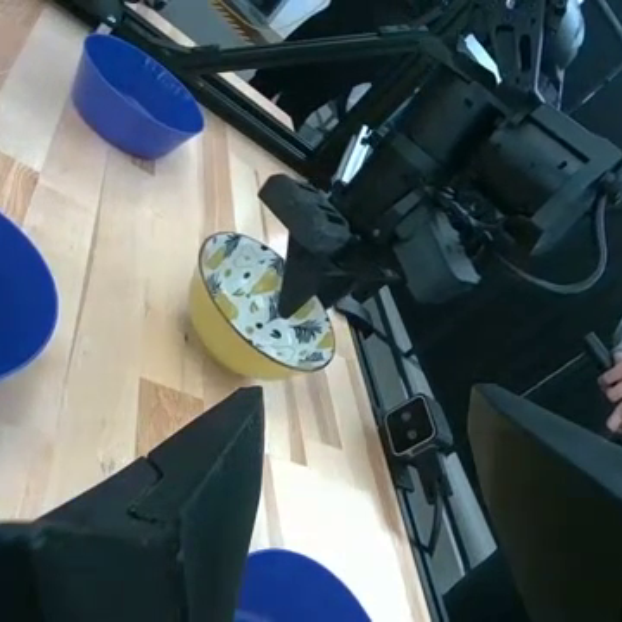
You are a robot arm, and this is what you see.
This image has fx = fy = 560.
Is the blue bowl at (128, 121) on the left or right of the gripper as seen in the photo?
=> Left
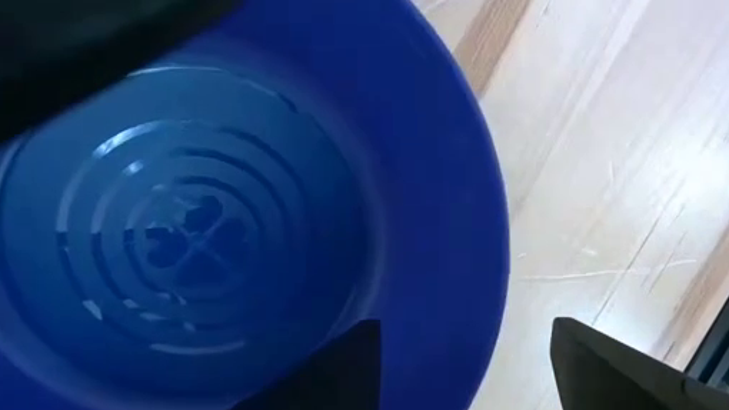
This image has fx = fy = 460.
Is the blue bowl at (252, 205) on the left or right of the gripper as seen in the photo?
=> Left
